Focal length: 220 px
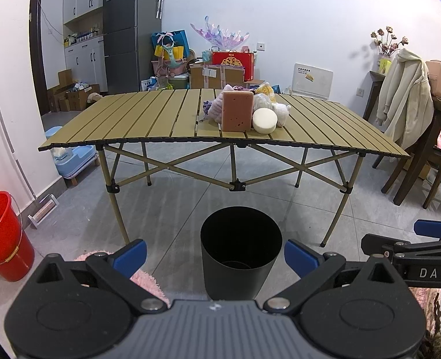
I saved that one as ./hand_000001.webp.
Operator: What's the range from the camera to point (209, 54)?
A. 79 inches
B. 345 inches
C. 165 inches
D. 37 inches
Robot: A.
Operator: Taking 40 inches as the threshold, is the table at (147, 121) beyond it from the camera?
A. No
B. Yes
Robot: A.
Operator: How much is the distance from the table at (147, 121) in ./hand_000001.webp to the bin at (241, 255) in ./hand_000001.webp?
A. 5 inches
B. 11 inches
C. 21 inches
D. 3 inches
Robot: C.
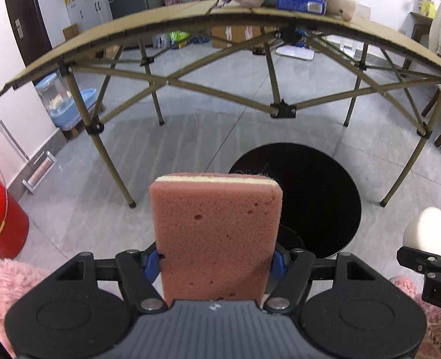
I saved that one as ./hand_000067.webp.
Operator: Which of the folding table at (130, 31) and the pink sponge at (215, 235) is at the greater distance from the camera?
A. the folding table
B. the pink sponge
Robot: A.
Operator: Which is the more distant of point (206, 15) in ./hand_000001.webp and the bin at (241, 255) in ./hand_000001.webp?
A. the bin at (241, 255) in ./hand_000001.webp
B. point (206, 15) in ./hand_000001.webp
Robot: B.
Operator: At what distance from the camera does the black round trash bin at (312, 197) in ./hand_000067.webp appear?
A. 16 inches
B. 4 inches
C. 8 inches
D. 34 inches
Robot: A.
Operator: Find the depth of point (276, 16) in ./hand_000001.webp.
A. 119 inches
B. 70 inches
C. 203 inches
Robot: B.
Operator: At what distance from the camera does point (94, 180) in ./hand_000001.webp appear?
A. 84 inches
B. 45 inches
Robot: B.
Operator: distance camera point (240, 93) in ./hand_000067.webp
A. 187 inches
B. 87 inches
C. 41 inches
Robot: C.
